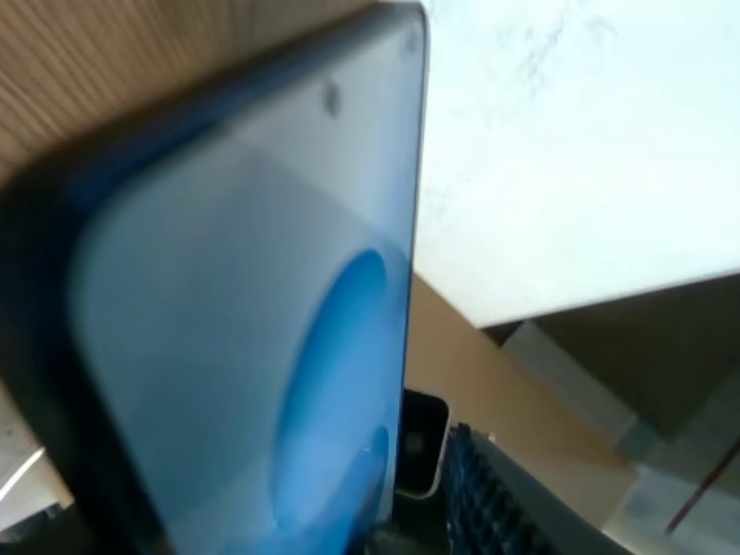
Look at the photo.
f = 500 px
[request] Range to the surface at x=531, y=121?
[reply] 0.424 m
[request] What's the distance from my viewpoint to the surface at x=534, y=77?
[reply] 0.382 m
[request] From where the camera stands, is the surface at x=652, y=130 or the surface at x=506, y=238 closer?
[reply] the surface at x=652, y=130
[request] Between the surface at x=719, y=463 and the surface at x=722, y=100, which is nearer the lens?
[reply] the surface at x=722, y=100
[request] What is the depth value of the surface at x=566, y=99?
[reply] 0.377 m
